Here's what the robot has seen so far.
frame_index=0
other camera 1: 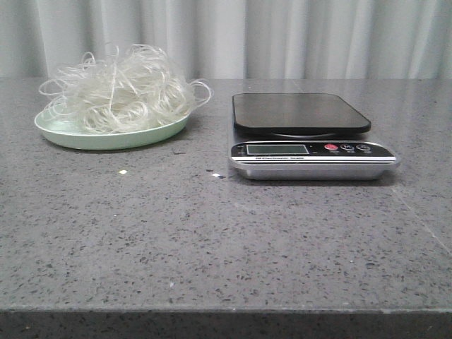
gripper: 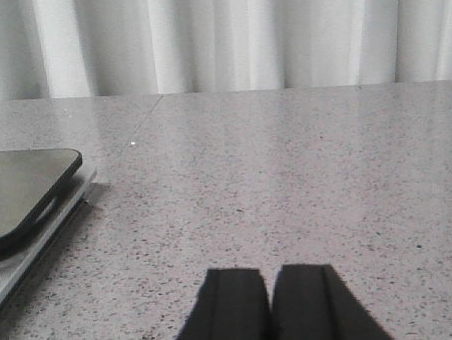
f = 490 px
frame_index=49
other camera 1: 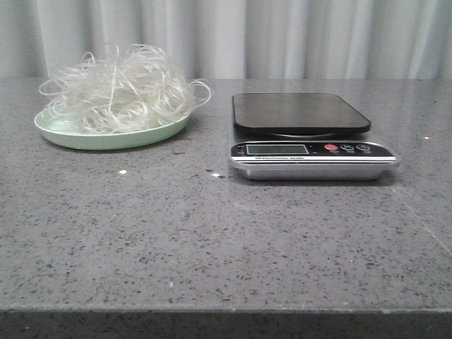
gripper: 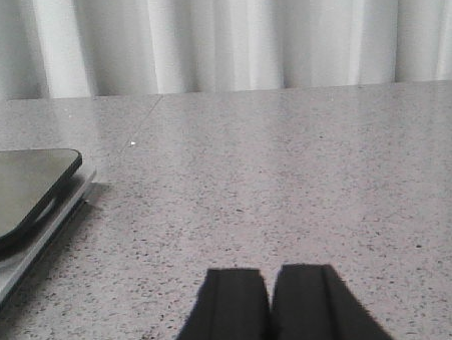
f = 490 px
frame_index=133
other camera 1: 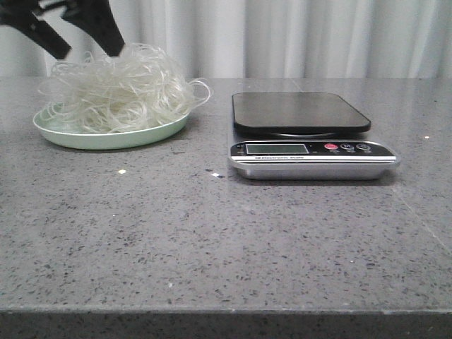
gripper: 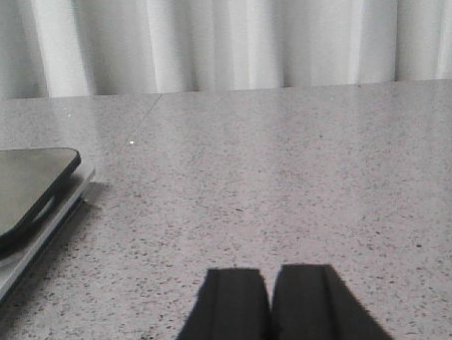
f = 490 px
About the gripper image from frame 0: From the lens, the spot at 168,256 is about 31.2 centimeters away.
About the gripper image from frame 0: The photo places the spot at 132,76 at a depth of 73.0 centimeters.
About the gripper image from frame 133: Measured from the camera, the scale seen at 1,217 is 30.2 centimeters away.
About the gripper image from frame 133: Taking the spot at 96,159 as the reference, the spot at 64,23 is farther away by 19.6 centimeters.
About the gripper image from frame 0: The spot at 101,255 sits 32.0 centimeters from the camera.
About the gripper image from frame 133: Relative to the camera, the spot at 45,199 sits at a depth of 32.4 centimeters.
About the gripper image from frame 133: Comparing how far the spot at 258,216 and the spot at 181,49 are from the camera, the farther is the spot at 181,49.
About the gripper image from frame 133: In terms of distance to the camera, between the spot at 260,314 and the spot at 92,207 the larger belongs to the spot at 92,207.
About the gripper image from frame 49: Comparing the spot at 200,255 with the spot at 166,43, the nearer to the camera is the spot at 200,255.
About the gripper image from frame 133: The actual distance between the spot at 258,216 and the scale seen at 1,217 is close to 16.2 centimeters.
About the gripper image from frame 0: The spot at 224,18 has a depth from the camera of 68.6 centimeters.
